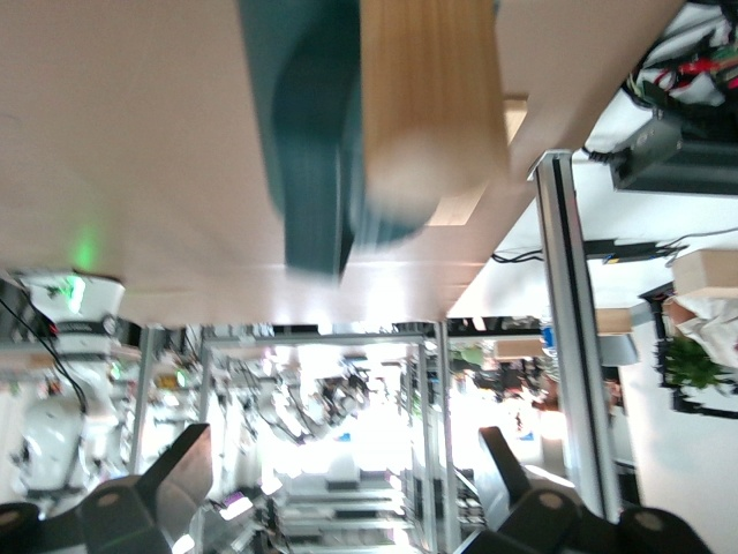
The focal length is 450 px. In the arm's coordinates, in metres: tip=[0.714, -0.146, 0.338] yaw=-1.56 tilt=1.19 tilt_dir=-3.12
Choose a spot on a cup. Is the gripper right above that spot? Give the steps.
Cup: pixel (305, 139)
Where the gripper would land: (336, 162)
Gap right in the image ≈ -0.014 m
Gap up in the image ≈ 0.003 m
Image right, in the arm's axes = (cos(yaw), sin(yaw)) = (cos(-1.56), sin(-1.56)) = (0.011, -1.000)
Image up, in the arm's axes = (-sin(yaw), cos(yaw)) = (1.000, 0.011)
Move = gap right · image right + gap up · image up = -0.014 · (0.011, -1.000) + 0.003 · (1.000, 0.011) = (0.003, 0.014) m
New position = tip + move = (0.714, -0.146) + (0.003, 0.014) = (0.717, -0.132) m
Distance to move = √(0.003² + 0.014²) = 0.014 m
Lined up (within 0.02 m)? 0.014 < 0.02, so yes
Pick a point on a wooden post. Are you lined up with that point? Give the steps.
Wooden post: pixel (432, 104)
Where the gripper would land: (336, 162)
Gap right in the image ≈ 0.028 m
Gap up in the image ≈ 0.090 m
Image right, in the arm's axes = (cos(yaw), sin(yaw)) = (cos(-1.56), sin(-1.56)) = (0.011, -1.000)
Image up, in the arm's axes = (-sin(yaw), cos(yaw)) = (1.000, 0.011)
Move = gap right · image right + gap up · image up = 0.028 · (0.011, -1.000) + 0.090 · (1.000, 0.011) = (0.090, -0.027) m
New position = tip + move = (0.714, -0.146) + (0.090, -0.027) = (0.804, -0.173) m
Distance to move = √(0.090² + (-0.027)²) = 0.094 m
Lined up (within 0.02 m)? 0.094 ≥ 0.02, so no
